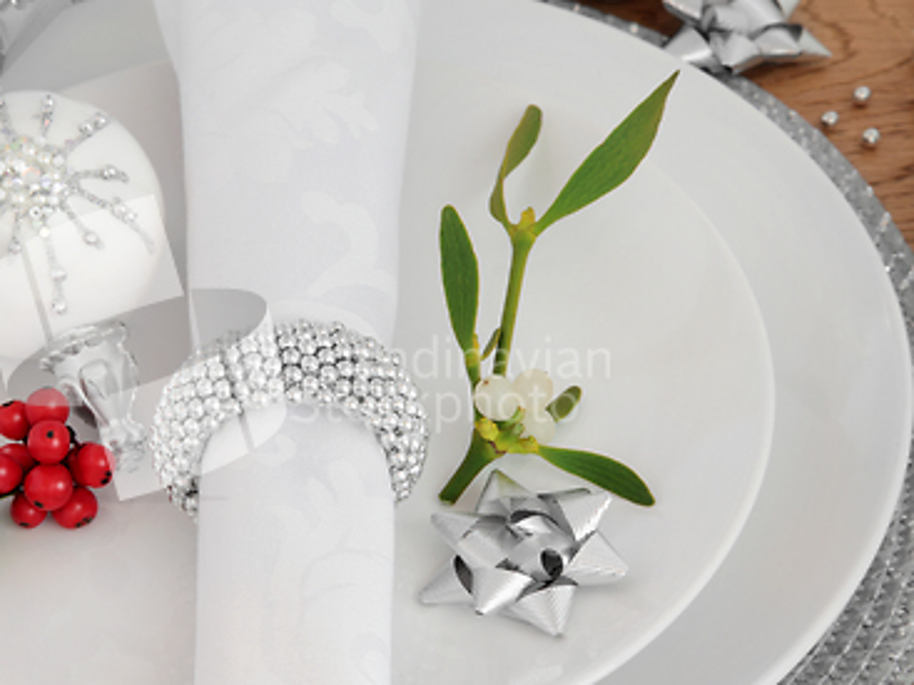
Query: How far is the silver bow seen at (524, 554) located from the silver rhinestone napkin ring seen at (287, 382)? Measure in meters. Digits only.
Result: 0.060
Query: Is the mistletoe sprig less than 0.5 m from the camera? Yes or no?
Result: yes
Query: What distance separates the mistletoe sprig seen at (464, 285) from the spot at pixel (53, 51)? Measure in meters. Digits only.
Result: 0.162
Query: What depth does the camera see the silver bow seen at (524, 554) at? Measure in meters. Digits only.
Result: 0.333
Query: Is the spot at pixel (113, 277) out past 0.18 m from the camera? Yes or no?
Result: yes
